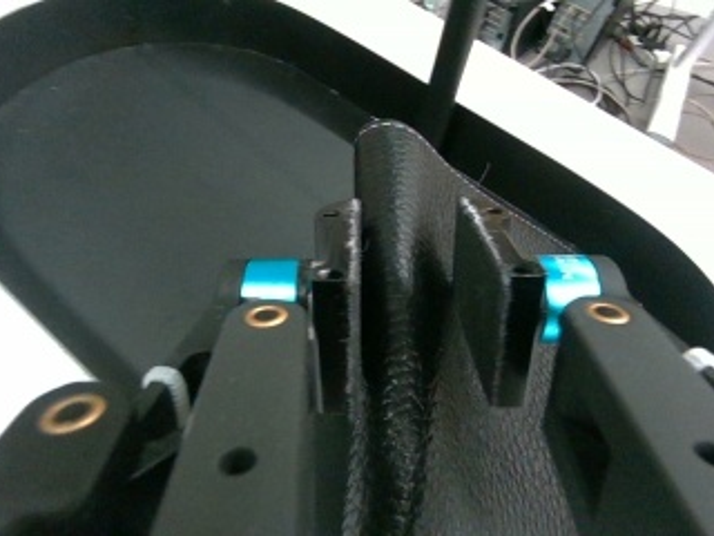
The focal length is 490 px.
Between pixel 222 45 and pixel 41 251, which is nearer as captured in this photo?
pixel 41 251

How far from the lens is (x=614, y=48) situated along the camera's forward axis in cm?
146.3

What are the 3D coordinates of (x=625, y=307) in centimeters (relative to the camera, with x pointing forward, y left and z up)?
(7.5, -4.2, -0.6)

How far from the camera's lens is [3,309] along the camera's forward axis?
151 millimetres

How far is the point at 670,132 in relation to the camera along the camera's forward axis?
1.17 metres

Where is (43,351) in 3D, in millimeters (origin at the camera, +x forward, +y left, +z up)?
(145, 93, -25)

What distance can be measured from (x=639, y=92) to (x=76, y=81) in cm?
152.0

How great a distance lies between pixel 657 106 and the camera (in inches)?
48.61

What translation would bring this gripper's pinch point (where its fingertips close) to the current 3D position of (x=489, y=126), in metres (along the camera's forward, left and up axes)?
(0.069, -0.038, 0.060)

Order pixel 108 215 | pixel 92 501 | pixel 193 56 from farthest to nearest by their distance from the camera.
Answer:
pixel 193 56 → pixel 108 215 → pixel 92 501

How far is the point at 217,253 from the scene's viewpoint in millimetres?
172

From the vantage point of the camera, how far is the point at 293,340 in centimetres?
7.0

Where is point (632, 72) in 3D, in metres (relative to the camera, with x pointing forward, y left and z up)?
(1.396, -0.811, 0.575)

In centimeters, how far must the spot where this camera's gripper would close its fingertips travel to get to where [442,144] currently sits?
10.2

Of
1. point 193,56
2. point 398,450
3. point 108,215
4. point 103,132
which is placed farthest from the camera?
point 193,56

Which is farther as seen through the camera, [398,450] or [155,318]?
[155,318]

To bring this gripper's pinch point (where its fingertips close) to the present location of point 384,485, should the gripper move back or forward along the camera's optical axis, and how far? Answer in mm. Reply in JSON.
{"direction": "back", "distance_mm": 21}

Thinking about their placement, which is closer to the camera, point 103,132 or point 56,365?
point 56,365

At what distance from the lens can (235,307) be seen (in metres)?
0.08

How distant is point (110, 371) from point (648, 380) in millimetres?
138

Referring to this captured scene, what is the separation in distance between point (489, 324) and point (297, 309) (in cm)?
3.8

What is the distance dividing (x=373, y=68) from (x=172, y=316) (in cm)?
12.7

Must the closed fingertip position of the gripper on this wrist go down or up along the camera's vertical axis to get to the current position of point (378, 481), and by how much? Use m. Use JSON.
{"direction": "down", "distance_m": 0.034}

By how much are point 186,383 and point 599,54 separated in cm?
166.7

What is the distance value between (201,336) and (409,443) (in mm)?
44

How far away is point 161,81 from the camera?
0.712 ft

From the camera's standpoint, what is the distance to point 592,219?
17.6 cm
